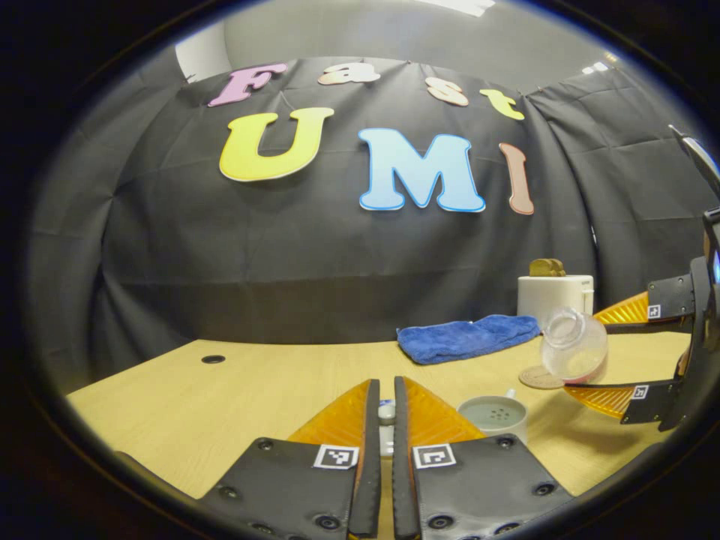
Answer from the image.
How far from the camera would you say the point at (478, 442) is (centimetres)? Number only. 5.5
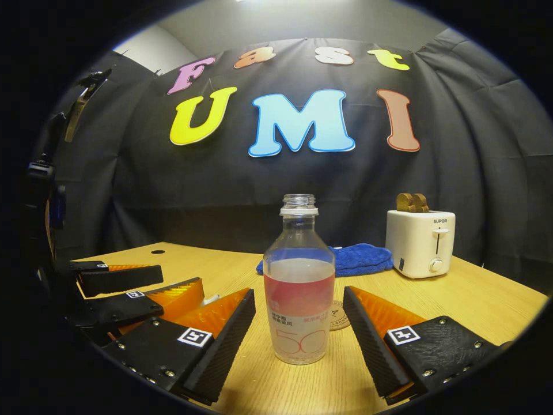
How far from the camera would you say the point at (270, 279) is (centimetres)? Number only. 11.7
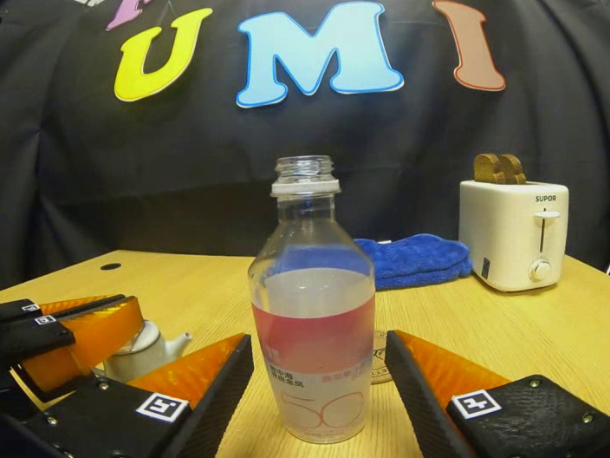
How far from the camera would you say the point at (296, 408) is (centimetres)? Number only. 11.3
